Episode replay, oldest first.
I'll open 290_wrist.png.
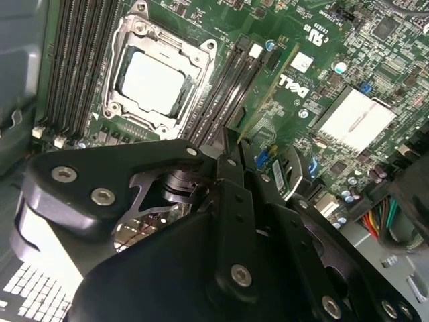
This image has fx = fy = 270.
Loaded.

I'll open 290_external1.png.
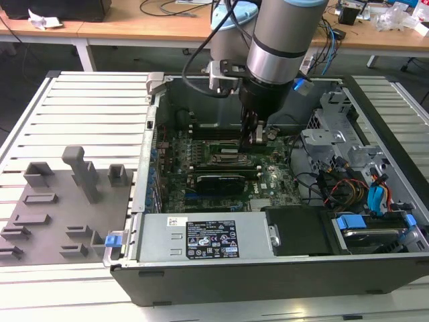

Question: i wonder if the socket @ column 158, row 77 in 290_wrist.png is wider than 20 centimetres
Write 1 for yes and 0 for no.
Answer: 0

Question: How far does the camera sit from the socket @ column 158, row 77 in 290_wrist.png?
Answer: 20.8 centimetres.

